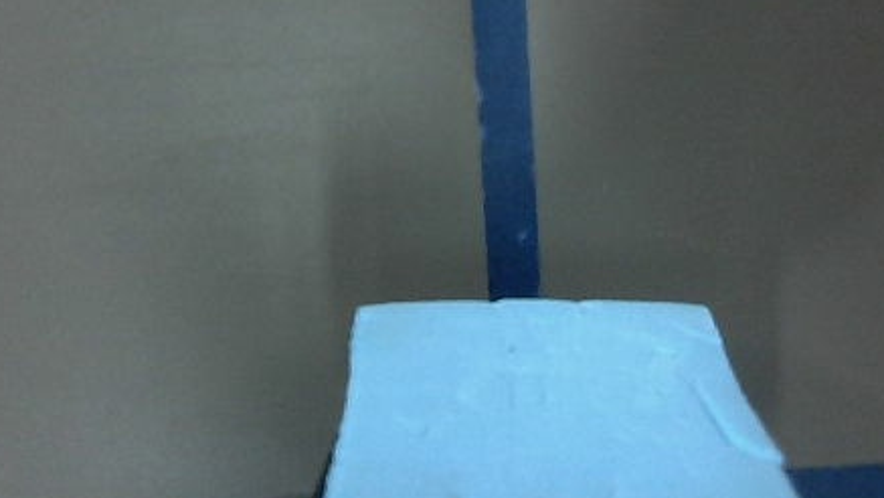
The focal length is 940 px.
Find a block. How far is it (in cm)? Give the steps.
Location: (549, 462)
Edge pixels: (332, 462), (781, 462)
Apparent size = 781 − 332 = 449 px
True size ≈ 5.8 cm
Distance = focal length × true size / apparent size = 940 × 5.8 / 449 = 12.1 cm
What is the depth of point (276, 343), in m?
0.184
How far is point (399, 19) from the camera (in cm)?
16.9
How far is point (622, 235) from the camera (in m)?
0.178
